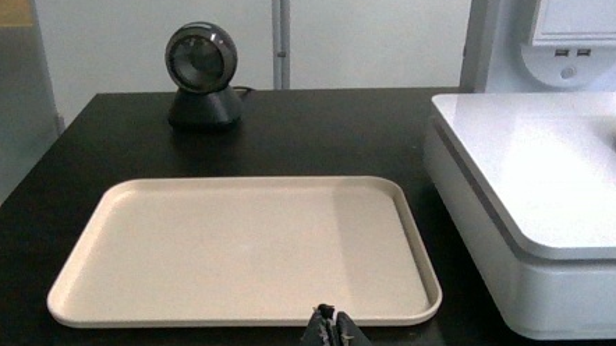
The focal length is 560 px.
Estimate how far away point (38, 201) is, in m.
0.589
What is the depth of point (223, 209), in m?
0.562
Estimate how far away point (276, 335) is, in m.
0.409
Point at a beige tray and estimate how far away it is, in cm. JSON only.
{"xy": [223, 250], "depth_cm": 50.1}
